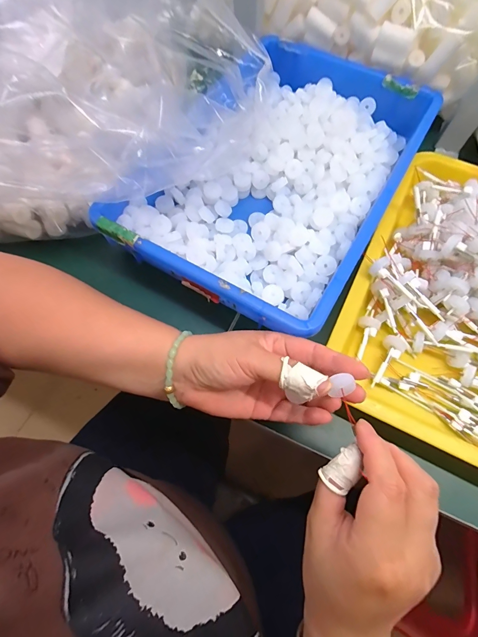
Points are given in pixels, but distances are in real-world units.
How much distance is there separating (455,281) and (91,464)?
0.372 metres

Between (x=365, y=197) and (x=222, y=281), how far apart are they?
193mm

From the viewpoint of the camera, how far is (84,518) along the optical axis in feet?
0.785

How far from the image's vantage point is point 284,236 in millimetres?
333

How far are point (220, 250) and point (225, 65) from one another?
0.651 feet

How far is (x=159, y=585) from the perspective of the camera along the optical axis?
0.226 m

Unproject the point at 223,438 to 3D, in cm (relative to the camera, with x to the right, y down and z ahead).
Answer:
(-2.9, 22.3, 59.4)

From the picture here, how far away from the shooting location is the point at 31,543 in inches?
8.16

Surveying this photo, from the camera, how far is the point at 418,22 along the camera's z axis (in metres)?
0.355

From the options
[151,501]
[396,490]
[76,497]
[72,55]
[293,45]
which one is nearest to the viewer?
[396,490]

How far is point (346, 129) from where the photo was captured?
0.372m

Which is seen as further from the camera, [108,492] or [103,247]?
[103,247]

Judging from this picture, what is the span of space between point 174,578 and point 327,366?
19.1 centimetres

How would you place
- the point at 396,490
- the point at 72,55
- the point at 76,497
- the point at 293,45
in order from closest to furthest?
the point at 396,490, the point at 76,497, the point at 72,55, the point at 293,45

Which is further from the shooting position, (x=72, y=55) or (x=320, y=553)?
(x=72, y=55)

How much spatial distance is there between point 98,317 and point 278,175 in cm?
26.1

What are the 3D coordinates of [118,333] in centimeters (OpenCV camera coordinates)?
(-9.8, 1.2, 25.9)

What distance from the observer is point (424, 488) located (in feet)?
0.609

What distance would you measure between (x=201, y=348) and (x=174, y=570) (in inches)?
6.52

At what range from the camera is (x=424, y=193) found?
14.66 inches

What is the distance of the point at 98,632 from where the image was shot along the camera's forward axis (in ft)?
0.628

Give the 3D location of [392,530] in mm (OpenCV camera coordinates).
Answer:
(85, 117, 176)
